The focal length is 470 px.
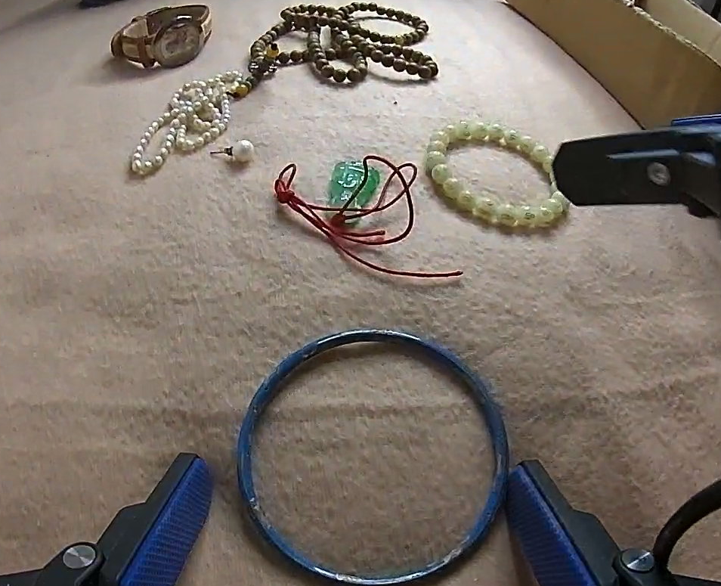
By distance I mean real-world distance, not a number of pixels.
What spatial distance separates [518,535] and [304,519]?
2.02 inches

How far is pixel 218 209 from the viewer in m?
0.16

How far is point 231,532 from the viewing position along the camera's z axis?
3.86 inches

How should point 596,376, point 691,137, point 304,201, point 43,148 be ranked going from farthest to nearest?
point 43,148, point 304,201, point 596,376, point 691,137

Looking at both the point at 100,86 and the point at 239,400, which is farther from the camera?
the point at 100,86

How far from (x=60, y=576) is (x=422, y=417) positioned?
0.09 m

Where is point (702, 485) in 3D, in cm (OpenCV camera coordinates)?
(10.8, 5.7, 10.7)

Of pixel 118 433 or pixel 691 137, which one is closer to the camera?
pixel 691 137

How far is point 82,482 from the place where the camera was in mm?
101

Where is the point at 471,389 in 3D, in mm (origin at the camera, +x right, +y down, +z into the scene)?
(31, 26, 123)

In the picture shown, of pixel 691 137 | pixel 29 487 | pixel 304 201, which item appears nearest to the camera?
pixel 691 137

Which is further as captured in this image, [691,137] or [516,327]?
[516,327]

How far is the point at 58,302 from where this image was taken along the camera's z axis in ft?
0.43

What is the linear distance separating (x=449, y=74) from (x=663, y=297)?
0.15 metres

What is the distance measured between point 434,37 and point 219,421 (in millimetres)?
255

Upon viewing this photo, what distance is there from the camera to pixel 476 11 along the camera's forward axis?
0.992ft

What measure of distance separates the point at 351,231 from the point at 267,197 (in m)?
0.03

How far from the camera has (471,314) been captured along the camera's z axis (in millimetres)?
137

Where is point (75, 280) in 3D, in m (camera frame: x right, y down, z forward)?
(-0.096, -0.006, 0.137)

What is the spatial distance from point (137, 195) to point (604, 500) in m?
0.19

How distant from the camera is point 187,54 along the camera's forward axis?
23.1cm

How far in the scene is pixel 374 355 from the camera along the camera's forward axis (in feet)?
0.42

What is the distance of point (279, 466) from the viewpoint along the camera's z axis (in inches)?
4.27
